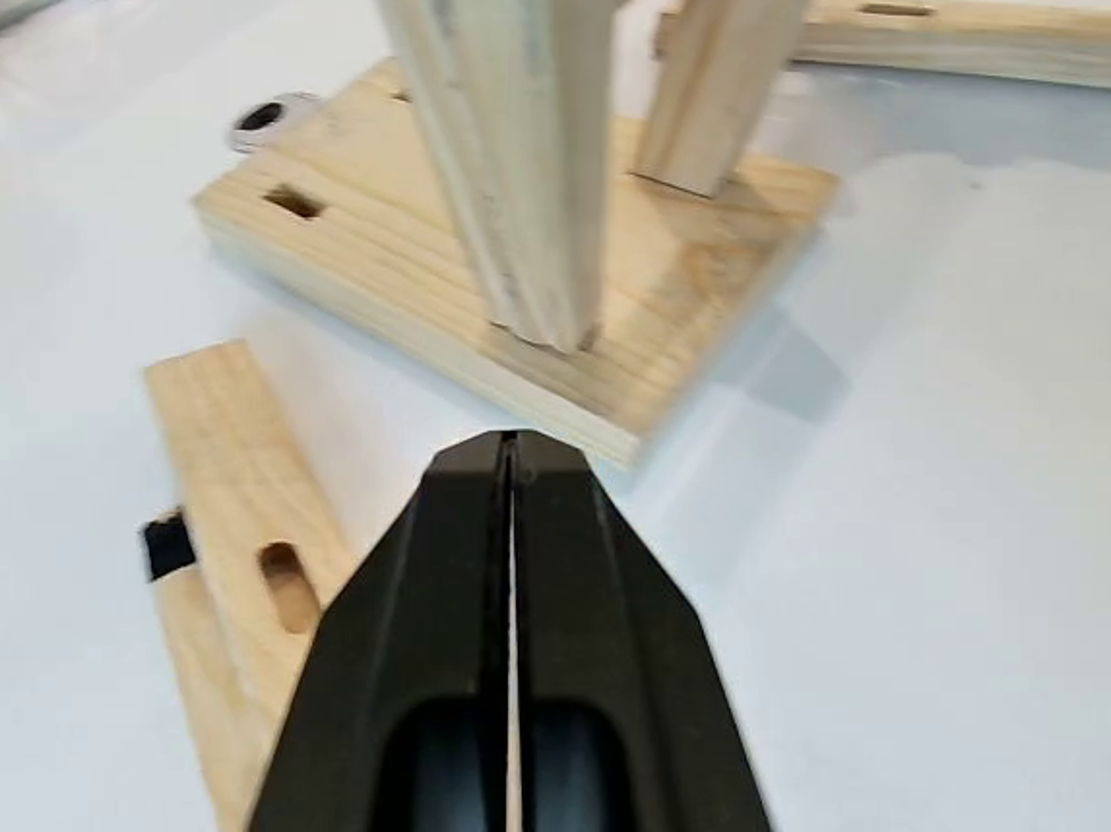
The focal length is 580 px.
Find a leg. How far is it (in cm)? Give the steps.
Pixel: (737, 28)
Edge pixels: (686, 8), (788, 56)
Apparent size = √((788 - 686)² + (56 - 8)²) = 113 px
Actual size ≈ 3.5 cm
Distance from the camera = focal length × actual size / apparent size = 580 × 3.5 / 113 = 18.0 cm
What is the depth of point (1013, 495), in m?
0.17
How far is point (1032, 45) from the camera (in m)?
0.25
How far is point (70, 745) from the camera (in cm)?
16.9
